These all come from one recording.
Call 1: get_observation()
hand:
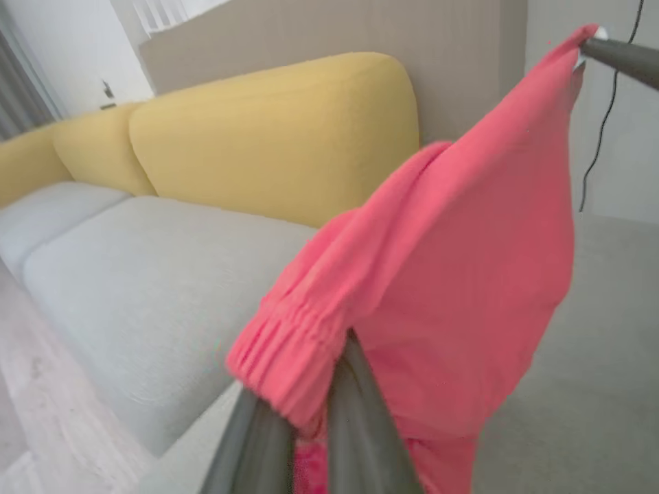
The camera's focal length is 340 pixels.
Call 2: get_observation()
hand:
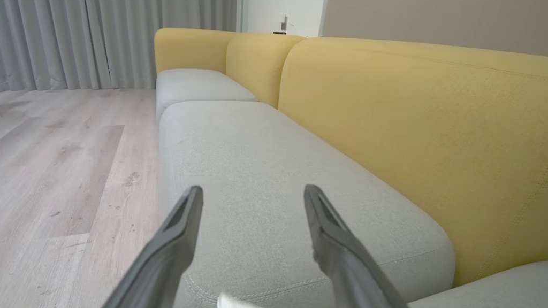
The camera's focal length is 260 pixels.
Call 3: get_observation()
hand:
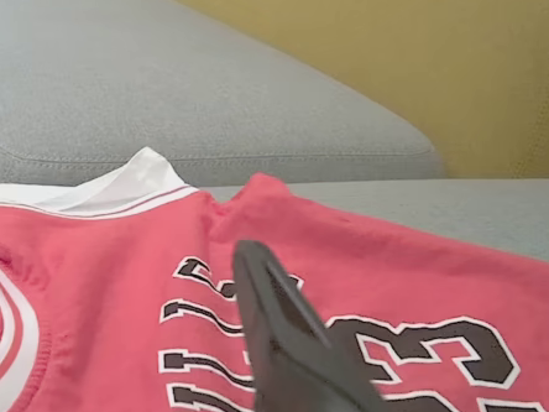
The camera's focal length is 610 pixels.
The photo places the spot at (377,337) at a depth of 29.7 centimetres.
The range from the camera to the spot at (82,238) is 31.2 centimetres.
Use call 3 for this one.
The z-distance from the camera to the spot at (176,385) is 22.9 centimetres.
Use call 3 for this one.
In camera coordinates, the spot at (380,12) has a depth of 94.6 centimetres.
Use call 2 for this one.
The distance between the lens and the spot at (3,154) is 130.0 centimetres.
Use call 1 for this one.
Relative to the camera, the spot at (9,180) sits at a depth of 195.3 centimetres.
